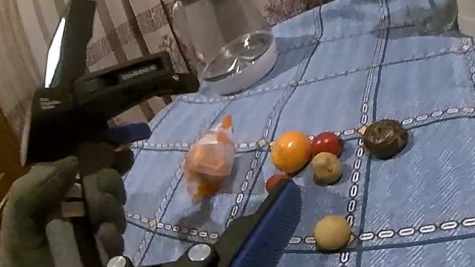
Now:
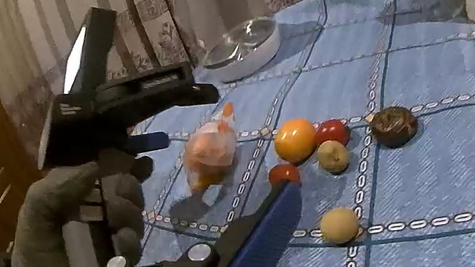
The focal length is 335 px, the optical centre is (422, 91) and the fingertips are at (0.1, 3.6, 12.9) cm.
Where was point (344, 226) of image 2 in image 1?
[336, 233]
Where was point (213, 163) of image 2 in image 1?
[212, 172]
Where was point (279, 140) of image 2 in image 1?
[275, 151]
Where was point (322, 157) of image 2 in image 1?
[316, 168]
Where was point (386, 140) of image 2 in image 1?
[378, 152]
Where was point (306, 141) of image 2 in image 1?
[301, 153]
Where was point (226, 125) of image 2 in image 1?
[225, 137]
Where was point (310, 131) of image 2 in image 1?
[306, 143]
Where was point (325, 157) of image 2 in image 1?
[319, 168]
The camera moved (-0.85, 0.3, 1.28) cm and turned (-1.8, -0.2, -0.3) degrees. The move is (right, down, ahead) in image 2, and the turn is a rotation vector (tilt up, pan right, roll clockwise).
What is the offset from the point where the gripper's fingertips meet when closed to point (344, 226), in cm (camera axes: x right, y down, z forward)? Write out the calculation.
Match in image 1: (336, 233)
Lens distortion: too large to triangulate
Depth by eye: about 21.3 cm
Right of the camera: about -5.4 cm
Down from the camera: about 9.3 cm
From the fingertips = (right, down, depth) - fingertips = (-5.4, 9.3, 21.3) - (0.1, 3.6, 12.9) = (-5.5, 5.7, 8.4) cm
If I closed now, would that point be between the fingertips? no
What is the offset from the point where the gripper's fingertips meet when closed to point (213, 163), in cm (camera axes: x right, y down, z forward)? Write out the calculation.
Match in image 1: (212, 172)
Lens distortion: too large to triangulate
Depth by eye: about 27.8 cm
Right of the camera: about -20.6 cm
Down from the camera: about 7.1 cm
From the fingertips = (right, down, depth) - fingertips = (-20.6, 7.1, 27.8) - (0.1, 3.6, 12.9) = (-20.7, 3.5, 14.9) cm
If I closed now, would that point be between the fingertips? no
